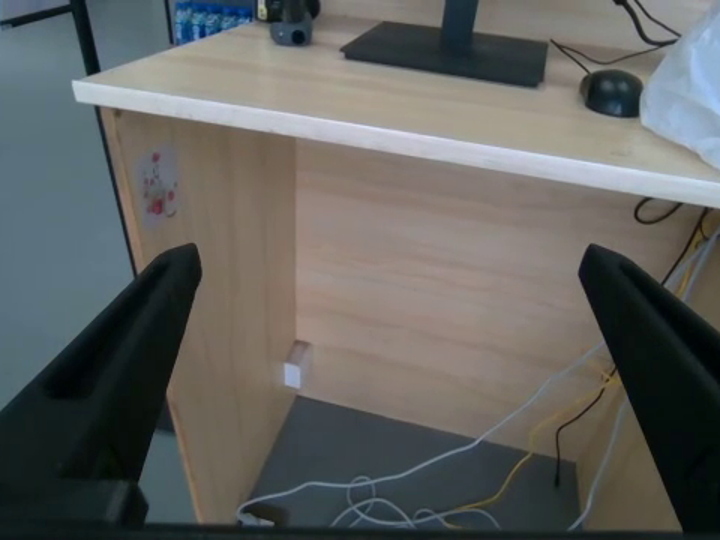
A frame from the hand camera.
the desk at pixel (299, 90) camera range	44 cm.
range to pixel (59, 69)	294 cm.
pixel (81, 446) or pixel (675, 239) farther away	Pixel (675, 239).
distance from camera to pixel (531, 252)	85 cm.
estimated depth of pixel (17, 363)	149 cm.
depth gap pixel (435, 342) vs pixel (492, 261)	14 cm.
